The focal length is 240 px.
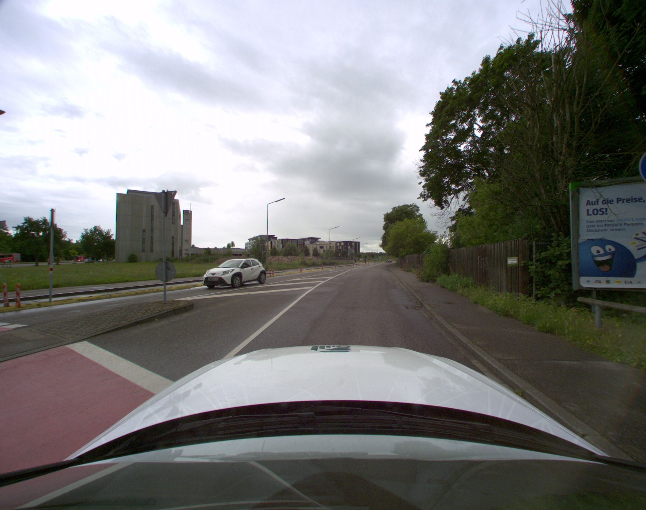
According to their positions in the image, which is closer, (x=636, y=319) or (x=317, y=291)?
(x=636, y=319)

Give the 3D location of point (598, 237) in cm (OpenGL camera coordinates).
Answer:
(666, 38, -595)

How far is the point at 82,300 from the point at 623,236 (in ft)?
53.5

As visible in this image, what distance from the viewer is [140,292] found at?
1080 centimetres

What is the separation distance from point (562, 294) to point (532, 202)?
2.93 metres

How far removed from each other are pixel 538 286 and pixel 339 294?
647 cm

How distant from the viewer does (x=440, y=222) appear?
28193 millimetres

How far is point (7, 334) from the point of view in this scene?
4421 millimetres

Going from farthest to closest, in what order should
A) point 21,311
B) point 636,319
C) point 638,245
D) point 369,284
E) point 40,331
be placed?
point 369,284, point 21,311, point 638,245, point 636,319, point 40,331

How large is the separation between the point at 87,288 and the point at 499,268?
711 inches

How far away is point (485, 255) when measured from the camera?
31.1 feet

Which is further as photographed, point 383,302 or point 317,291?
point 317,291

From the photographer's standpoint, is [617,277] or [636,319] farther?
[617,277]

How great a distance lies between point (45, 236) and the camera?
5169cm

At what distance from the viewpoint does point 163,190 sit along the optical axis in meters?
6.94

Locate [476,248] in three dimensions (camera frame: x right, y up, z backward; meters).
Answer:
(6.41, 0.22, -10.41)

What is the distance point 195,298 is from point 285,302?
3274 mm

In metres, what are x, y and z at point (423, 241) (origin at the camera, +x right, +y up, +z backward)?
(16.54, 2.05, -41.81)

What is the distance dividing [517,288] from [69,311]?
41.7 feet

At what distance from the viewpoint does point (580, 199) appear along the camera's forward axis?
20.0ft

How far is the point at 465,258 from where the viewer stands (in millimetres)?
11719

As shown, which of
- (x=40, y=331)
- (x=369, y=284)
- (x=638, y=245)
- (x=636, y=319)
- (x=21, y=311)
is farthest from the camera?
(x=369, y=284)

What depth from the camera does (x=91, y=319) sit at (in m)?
5.34
